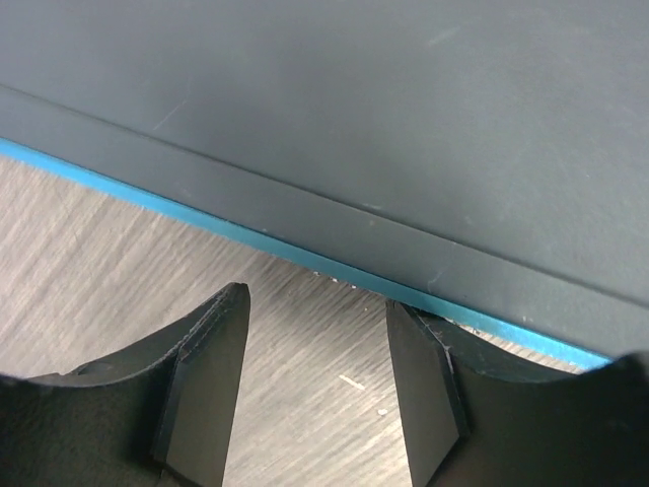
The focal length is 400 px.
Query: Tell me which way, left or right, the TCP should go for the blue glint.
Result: Right
